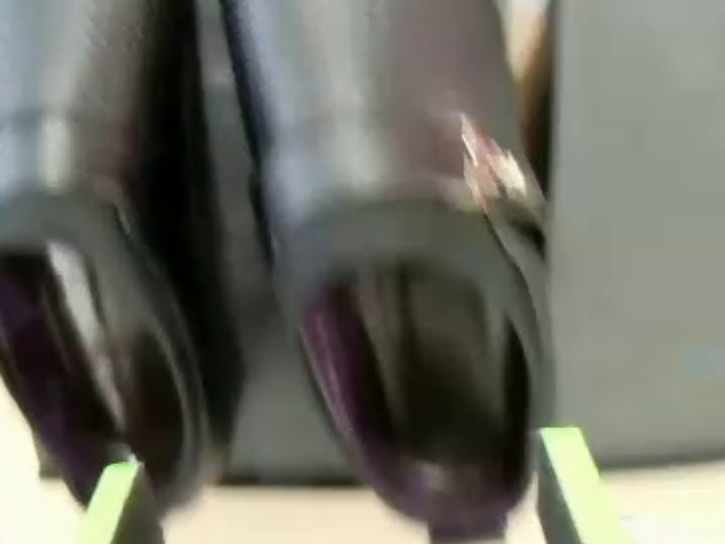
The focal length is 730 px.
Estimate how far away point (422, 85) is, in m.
0.18
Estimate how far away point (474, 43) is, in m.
0.19
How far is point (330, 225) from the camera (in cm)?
17.8
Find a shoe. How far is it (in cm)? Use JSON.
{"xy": [400, 195], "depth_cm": 17.6}
